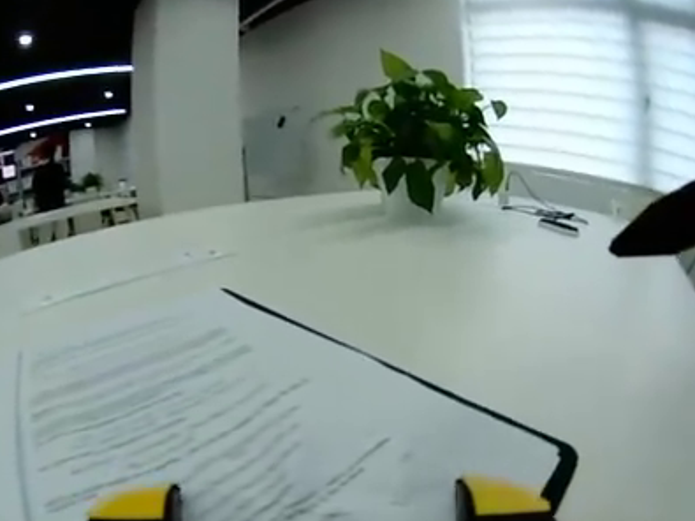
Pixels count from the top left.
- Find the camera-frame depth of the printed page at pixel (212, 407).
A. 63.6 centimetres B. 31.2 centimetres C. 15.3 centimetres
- C. 15.3 centimetres
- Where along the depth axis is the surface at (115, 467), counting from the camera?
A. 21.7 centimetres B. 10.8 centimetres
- B. 10.8 centimetres
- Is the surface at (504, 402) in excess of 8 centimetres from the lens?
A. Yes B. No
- A. Yes
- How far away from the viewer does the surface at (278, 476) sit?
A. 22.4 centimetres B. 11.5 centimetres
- B. 11.5 centimetres
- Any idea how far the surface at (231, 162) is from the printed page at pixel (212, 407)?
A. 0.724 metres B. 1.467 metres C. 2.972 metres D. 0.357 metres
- C. 2.972 metres
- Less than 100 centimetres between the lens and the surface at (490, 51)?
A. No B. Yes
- A. No
